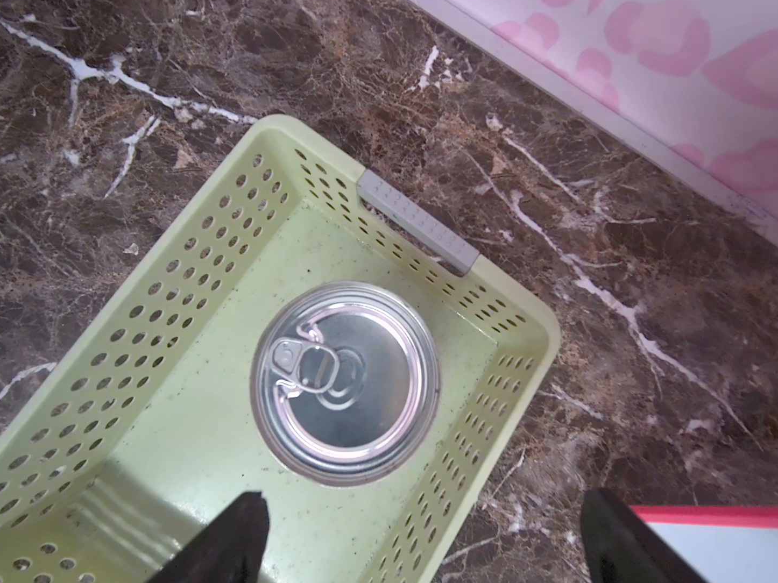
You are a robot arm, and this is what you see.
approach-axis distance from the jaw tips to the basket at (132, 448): 12.3cm
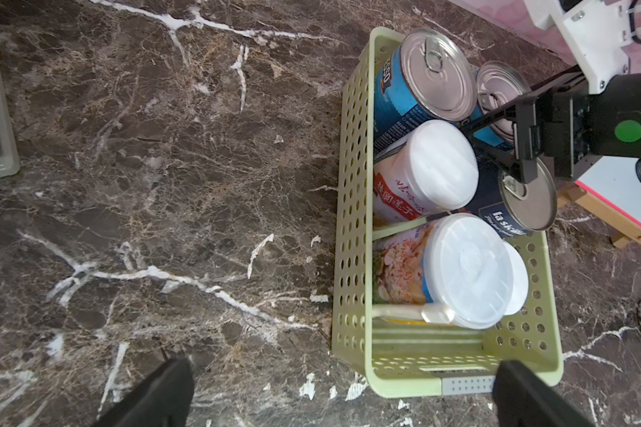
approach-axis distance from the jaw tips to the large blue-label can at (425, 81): 21.7cm
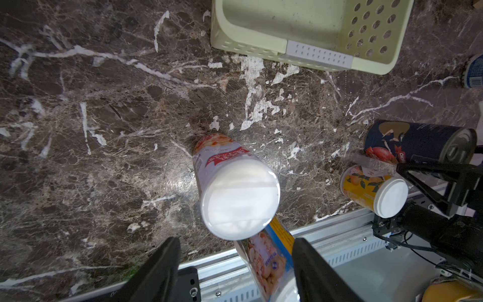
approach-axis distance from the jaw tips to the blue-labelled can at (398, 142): 19.3cm
